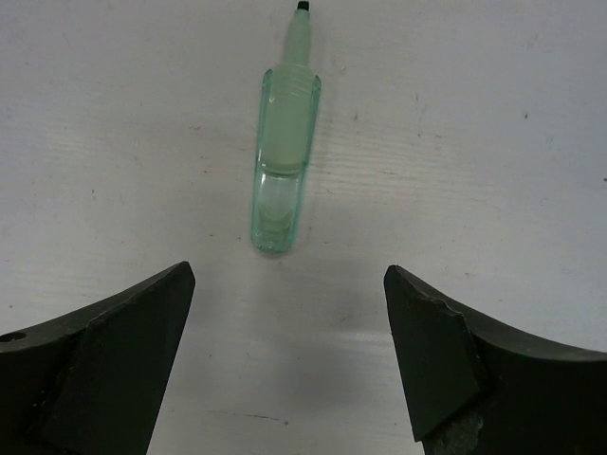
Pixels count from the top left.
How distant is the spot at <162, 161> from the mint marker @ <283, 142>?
roughly 61 millimetres

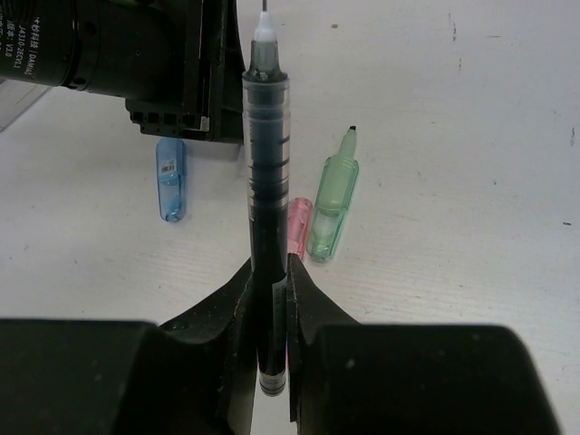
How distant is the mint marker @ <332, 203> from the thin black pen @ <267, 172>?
roughly 193 millimetres

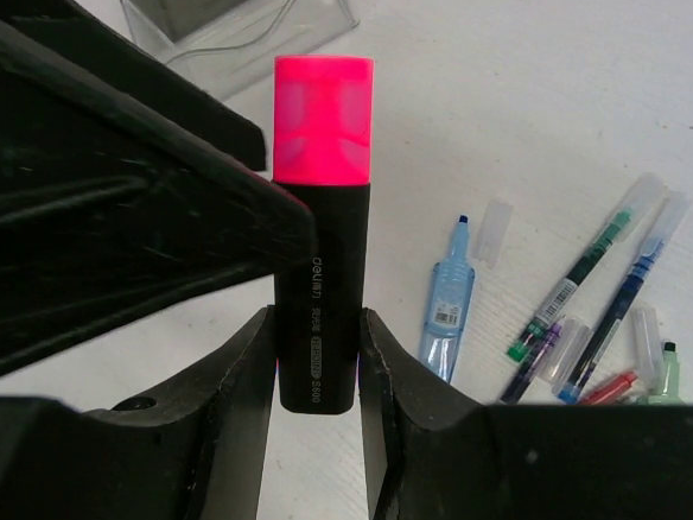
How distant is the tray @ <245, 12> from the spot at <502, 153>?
roughly 250 millimetres

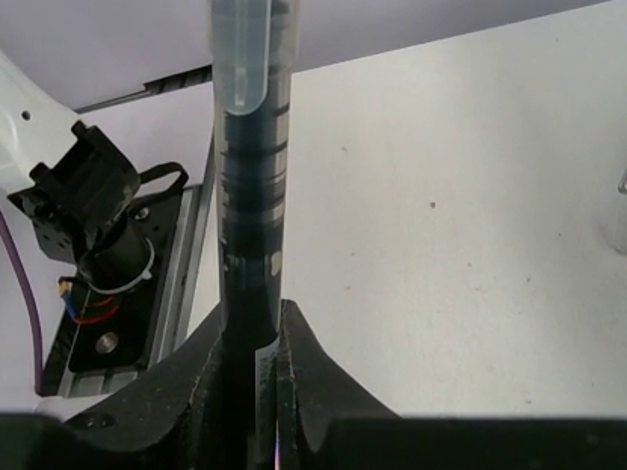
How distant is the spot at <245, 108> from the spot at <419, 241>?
roughly 414 millimetres

